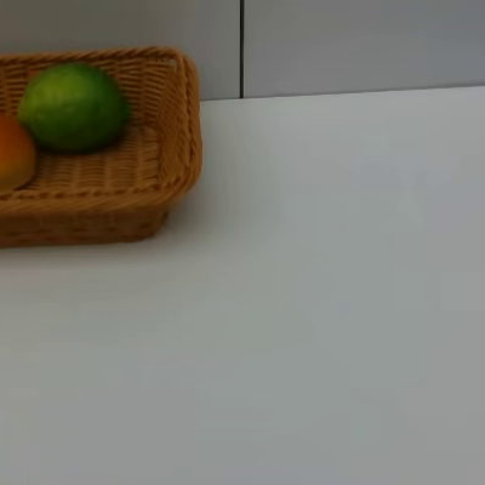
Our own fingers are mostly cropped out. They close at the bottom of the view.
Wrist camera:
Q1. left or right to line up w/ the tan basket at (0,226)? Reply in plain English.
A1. In this image, the tan basket at (0,226) sits on the gripper's left.

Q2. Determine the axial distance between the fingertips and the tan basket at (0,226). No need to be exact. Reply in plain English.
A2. In the gripper's forward direction, the gap from the tips to the tan basket at (0,226) measures 39 cm.

